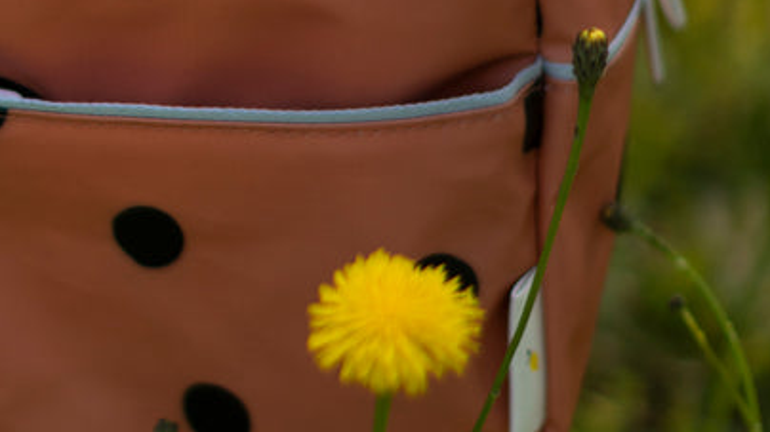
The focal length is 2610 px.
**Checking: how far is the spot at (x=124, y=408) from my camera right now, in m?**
0.742 m

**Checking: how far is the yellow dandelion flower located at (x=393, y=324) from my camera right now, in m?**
0.597 m

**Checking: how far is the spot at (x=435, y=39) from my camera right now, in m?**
0.697 m

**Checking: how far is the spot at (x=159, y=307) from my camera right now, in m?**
0.729 m

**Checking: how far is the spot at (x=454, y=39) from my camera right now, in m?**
0.699 m

